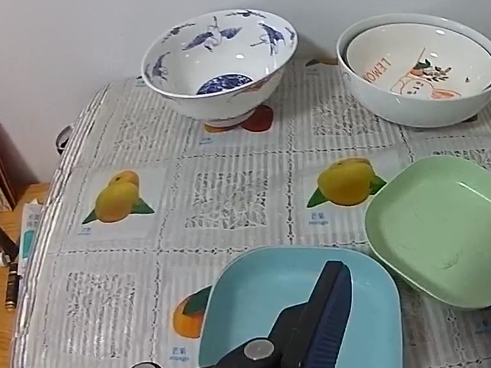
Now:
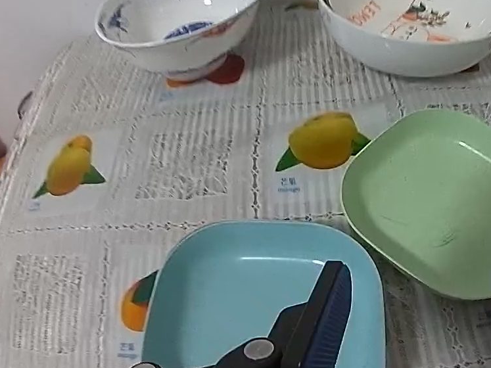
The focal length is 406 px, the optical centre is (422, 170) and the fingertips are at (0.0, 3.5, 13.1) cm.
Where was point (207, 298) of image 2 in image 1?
[253, 310]
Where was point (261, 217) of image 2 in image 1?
[296, 244]
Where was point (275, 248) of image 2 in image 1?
[310, 269]
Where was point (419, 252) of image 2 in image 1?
[428, 273]
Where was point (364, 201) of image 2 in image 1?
[382, 232]
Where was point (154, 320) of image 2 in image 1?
[209, 328]
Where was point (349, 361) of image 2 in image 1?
[368, 360]
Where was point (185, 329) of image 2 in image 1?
[234, 336]
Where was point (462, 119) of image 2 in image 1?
[462, 164]
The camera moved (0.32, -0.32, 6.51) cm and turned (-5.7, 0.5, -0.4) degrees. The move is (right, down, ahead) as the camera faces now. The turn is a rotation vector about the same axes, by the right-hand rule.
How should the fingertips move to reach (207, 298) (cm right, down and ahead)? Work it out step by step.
Same point in image 1: (253, 310)
Lens distortion: too large to triangulate
Depth ≈ 22.6 cm
Right of the camera ≈ -13.9 cm
Down from the camera ≈ 8.3 cm
Offset = (right, down, depth) − fingertips = (-13.9, 8.3, 22.6) − (0.0, 3.5, 13.1) = (-13.9, 4.8, 9.5) cm
If I closed now, would that point be between the fingertips? no
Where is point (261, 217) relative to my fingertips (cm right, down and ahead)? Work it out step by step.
Same point in image 1: (296, 244)
Lens distortion: too large to triangulate
Depth ≈ 27.6 cm
Right of the camera ≈ -11.6 cm
Down from the camera ≈ 3.4 cm
Offset = (right, down, depth) − fingertips = (-11.6, 3.4, 27.6) − (0.0, 3.5, 13.1) = (-11.6, -0.1, 14.5) cm
If I closed now, would that point be between the fingertips? no
